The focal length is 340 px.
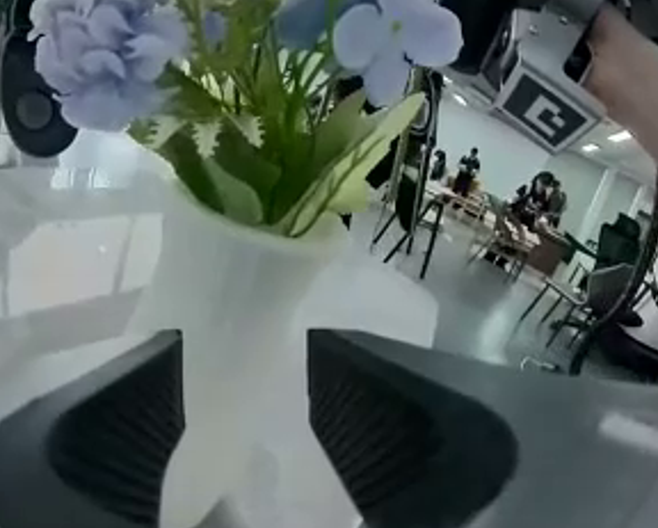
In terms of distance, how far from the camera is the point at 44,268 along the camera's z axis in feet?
1.068

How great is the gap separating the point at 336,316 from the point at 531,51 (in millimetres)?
438

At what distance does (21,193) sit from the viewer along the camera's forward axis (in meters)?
0.396

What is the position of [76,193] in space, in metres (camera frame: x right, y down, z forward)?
(-0.422, -0.099, 0.474)

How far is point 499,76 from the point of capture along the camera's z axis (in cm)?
18.6

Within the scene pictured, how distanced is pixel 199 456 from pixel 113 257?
28.1cm

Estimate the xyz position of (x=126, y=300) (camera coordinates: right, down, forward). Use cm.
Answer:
(-22.9, 5.3, 36.5)

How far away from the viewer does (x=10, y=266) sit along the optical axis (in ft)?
0.972

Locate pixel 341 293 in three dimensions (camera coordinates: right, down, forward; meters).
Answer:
(0.021, 0.050, 0.602)

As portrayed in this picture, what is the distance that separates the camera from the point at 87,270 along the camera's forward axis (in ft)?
1.193

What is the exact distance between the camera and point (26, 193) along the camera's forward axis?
0.402 metres

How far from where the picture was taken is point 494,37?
0.187m

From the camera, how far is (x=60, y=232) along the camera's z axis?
0.387 m

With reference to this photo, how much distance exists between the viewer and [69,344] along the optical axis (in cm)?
28.1

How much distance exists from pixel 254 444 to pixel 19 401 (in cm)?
20.1
